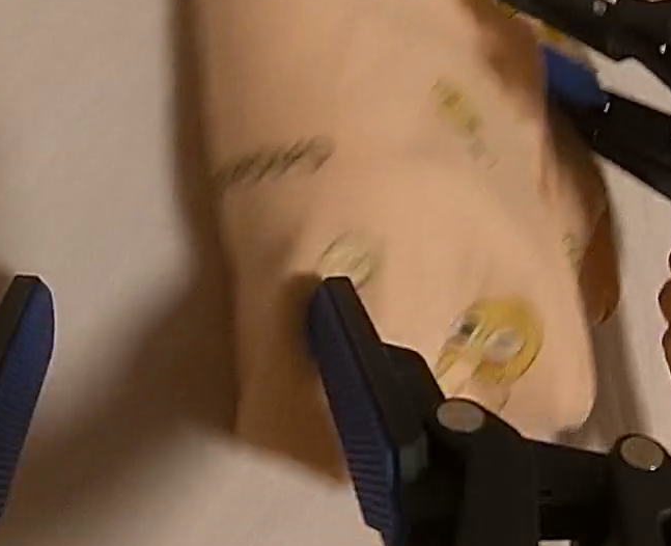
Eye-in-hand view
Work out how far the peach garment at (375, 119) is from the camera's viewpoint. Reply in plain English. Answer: Roughly 0.149 m from the viewpoint.
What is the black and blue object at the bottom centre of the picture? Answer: It is a finger of the gripper.
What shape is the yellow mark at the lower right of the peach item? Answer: Roughly round
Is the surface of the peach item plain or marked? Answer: It is marked with several small patterns.
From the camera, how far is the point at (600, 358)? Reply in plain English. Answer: The depth is 0.279 m.
